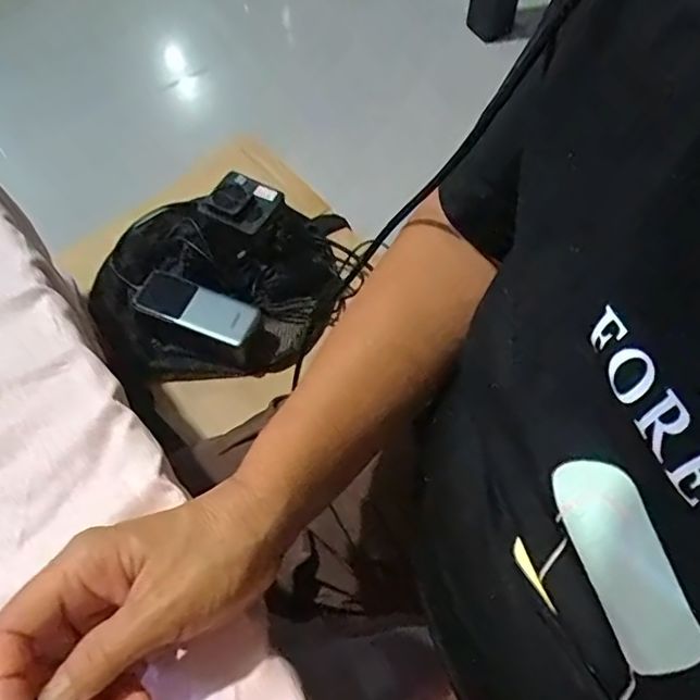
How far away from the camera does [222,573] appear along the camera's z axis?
26.6cm

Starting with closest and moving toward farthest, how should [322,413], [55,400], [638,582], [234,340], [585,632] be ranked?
[638,582]
[585,632]
[322,413]
[55,400]
[234,340]

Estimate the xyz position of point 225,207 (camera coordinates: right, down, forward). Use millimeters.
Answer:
(-139, -159, 672)

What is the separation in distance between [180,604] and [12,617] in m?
0.07

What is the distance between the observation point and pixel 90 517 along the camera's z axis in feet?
1.08

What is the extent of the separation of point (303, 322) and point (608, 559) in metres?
0.47

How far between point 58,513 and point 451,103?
177.4 centimetres

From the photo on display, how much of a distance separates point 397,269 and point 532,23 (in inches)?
51.92

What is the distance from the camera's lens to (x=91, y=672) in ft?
0.82

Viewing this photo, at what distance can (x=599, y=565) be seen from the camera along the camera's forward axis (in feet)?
0.76

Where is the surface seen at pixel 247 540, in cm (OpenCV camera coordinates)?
(-4.7, 8.8, 27.7)

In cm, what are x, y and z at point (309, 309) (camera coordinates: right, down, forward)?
(-4.5, -4.5, 67.1)

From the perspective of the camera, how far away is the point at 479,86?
184.7 cm

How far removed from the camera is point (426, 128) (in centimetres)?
189.0

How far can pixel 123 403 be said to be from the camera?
368 mm

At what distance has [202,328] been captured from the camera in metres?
0.61

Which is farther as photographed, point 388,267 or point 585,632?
point 388,267

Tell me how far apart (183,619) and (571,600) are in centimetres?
16.4

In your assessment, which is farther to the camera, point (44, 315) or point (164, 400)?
point (164, 400)

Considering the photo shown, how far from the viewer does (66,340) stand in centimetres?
38.3

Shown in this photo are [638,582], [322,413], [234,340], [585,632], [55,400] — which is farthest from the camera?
[234,340]

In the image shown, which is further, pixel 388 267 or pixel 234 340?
pixel 234 340

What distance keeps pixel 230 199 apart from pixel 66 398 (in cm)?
36.8
